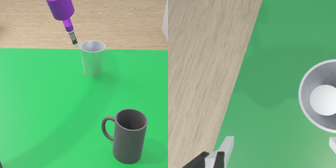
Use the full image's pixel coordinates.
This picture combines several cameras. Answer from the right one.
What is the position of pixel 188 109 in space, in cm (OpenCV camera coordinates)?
(-45.3, 18.7, 114.0)

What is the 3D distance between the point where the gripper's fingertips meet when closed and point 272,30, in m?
0.244

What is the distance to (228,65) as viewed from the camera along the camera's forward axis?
1090 mm

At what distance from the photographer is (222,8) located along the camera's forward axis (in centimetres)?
118.6

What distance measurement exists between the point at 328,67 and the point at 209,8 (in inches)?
49.16

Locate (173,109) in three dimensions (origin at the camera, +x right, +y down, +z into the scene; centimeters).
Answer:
(-58.6, 18.7, 118.7)

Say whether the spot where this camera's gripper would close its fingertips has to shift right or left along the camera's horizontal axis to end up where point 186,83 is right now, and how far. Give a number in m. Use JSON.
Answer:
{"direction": "left", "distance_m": 0.525}

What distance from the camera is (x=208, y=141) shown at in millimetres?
1050

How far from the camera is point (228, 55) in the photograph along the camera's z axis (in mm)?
1101

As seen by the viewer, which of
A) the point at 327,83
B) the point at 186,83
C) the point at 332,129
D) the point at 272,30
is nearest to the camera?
the point at 332,129

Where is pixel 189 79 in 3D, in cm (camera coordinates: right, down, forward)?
(-46.7, -3.1, 118.1)

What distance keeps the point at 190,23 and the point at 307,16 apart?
3.870 feet

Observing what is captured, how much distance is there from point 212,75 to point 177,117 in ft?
1.317

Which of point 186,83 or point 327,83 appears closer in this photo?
point 327,83

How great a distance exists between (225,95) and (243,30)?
0.477 m

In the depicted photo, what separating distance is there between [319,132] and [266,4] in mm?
298

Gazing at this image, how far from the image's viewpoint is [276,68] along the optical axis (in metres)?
0.320

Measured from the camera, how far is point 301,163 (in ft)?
0.905

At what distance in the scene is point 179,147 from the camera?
3.662 feet

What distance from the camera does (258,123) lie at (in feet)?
1.030

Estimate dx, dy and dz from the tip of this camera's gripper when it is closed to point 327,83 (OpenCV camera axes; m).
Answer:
(0.103, -0.067, 0.094)

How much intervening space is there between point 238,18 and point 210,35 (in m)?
0.245

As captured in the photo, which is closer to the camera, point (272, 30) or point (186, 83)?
point (272, 30)

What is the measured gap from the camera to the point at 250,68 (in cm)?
33.9

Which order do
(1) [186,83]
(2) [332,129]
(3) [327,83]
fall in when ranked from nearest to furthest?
(2) [332,129]
(3) [327,83]
(1) [186,83]
